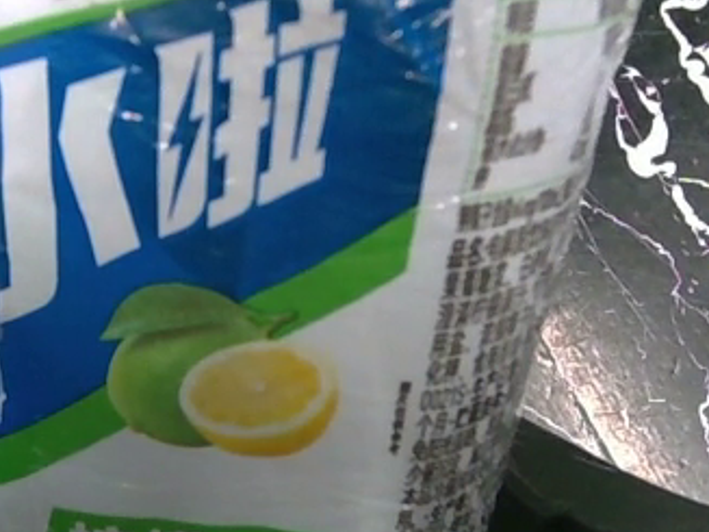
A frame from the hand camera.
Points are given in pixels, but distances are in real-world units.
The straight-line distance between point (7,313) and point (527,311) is 4 centimetres.
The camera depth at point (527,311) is 7 centimetres.
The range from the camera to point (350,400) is 7 centimetres.
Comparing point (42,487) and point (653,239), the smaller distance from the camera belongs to point (42,487).
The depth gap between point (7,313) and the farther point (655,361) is 30 centimetres.
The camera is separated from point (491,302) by 7 centimetres.
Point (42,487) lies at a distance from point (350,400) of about 3 centimetres.
